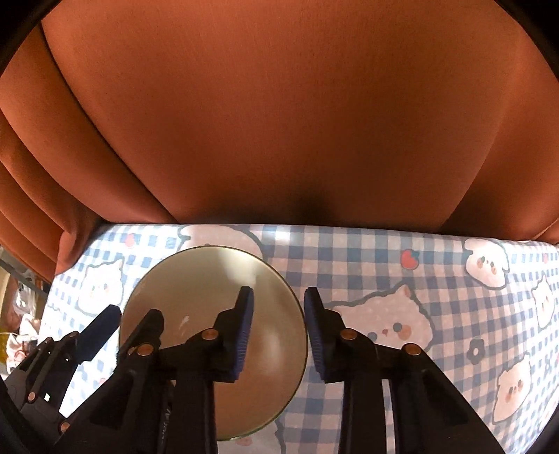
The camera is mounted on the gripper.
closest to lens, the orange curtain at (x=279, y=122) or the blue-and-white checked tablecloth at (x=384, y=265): The orange curtain.
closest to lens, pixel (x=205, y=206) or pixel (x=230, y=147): Pixel (x=230, y=147).
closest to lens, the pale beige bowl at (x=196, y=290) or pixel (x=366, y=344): Pixel (x=366, y=344).
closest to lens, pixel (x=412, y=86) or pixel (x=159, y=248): Pixel (x=412, y=86).
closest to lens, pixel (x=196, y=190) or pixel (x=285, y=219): Pixel (x=196, y=190).
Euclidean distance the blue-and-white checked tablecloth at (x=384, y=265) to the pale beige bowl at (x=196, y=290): 17.2 cm.
